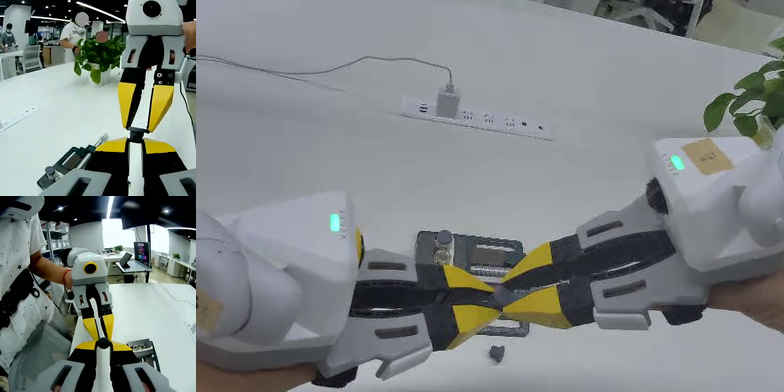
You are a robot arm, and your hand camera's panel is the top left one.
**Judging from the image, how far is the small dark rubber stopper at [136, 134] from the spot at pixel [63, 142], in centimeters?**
29.8cm

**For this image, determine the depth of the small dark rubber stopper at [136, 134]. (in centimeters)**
11.9cm

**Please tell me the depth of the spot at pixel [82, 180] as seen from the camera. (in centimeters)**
6.3cm

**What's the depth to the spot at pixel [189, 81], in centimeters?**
242.5cm

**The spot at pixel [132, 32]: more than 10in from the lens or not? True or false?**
false

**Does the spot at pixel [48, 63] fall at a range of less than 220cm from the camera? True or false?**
false

